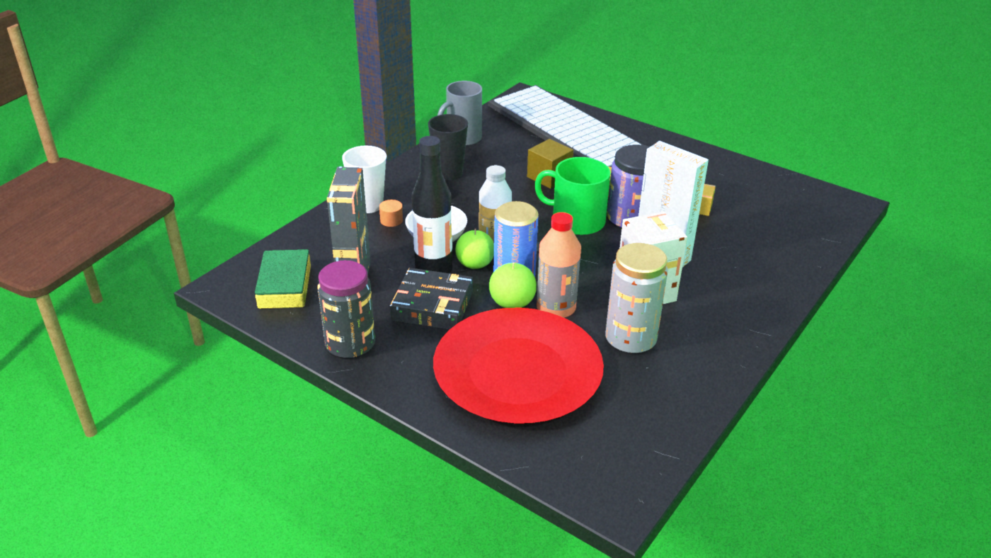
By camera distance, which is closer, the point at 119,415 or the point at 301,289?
the point at 301,289

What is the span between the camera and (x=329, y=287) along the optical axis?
1.25 metres

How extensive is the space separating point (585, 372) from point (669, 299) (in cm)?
22.4

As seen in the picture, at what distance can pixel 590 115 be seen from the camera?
6.202 feet

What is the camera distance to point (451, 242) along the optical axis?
1454mm

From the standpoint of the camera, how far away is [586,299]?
1435mm

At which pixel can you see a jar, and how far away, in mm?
[346, 309], 1260 mm

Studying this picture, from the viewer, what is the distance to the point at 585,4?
14.910ft

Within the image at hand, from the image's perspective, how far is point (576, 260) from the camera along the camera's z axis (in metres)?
1.35

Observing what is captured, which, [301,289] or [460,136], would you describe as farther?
[460,136]

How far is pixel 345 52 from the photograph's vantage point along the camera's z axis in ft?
13.30

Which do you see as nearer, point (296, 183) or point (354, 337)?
point (354, 337)

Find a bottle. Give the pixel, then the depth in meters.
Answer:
(432,212), 1.393 meters

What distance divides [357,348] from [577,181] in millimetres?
528

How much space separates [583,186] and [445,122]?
327 mm

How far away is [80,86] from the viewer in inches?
147.84

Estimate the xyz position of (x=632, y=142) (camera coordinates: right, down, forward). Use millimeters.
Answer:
(265, -264, 1801)

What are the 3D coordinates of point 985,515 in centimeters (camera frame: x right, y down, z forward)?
(110.6, 53.3, 209.7)

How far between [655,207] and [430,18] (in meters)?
3.16
